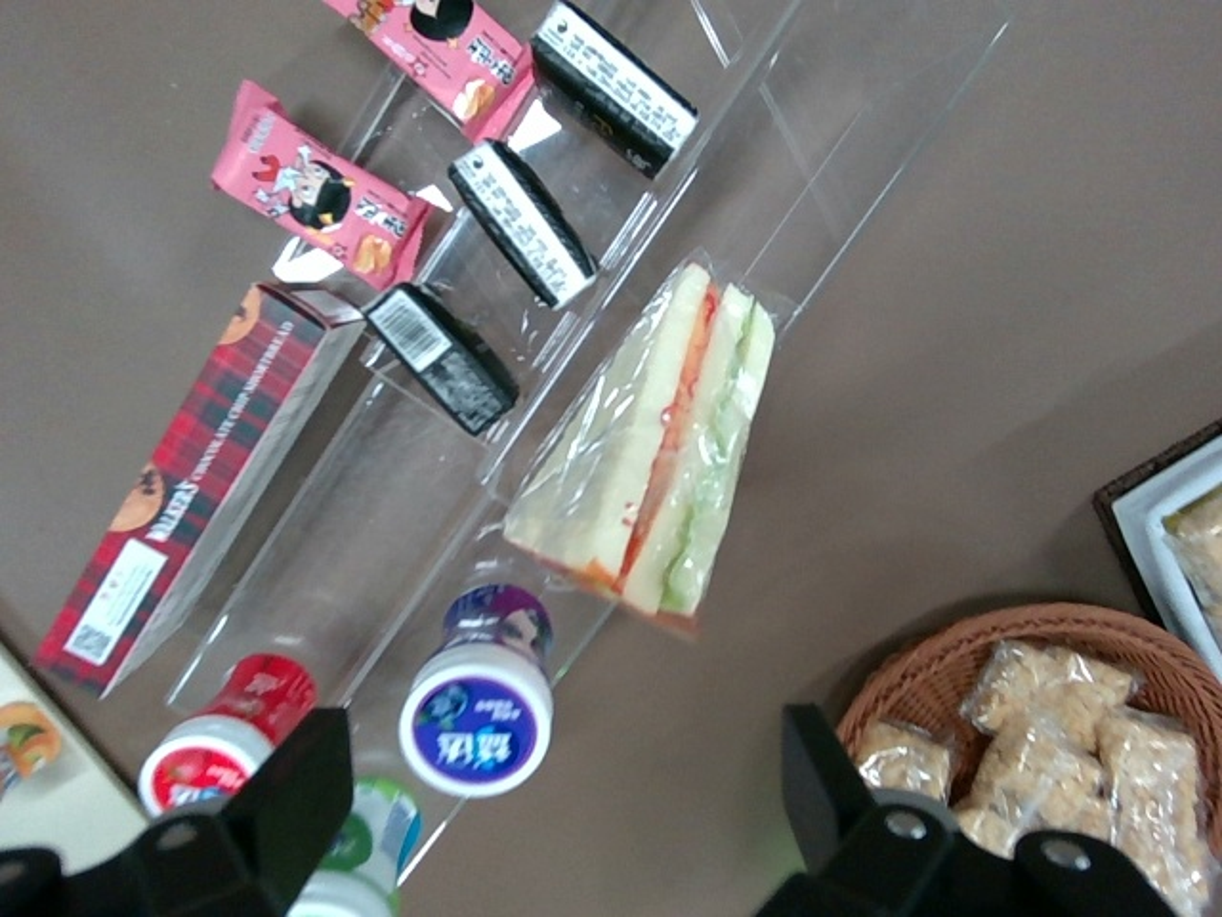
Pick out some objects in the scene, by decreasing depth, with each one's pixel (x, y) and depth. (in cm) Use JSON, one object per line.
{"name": "brown wicker basket", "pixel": [927, 684], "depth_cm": 49.4}
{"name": "clear acrylic display stand", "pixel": [810, 111], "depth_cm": 44.4}
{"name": "pink snack package", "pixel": [375, 228], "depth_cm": 38.4}
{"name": "pink snack package", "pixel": [455, 50], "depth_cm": 36.5}
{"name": "red plaid cookie box", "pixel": [272, 365], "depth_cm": 35.2}
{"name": "black snack package", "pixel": [459, 369], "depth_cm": 32.6}
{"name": "black snack package", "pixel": [497, 186], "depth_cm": 30.9}
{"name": "black snack package", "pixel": [594, 75], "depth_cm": 30.0}
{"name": "wrapped sandwich", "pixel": [631, 497], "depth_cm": 23.8}

